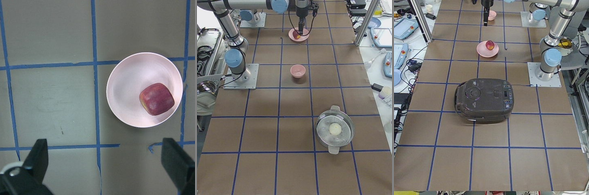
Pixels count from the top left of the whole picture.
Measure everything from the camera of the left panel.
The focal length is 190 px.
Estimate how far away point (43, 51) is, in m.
0.496
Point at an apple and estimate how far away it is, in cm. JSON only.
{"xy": [156, 99], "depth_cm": 43.6}
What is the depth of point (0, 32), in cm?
49.0
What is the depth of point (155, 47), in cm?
48.8
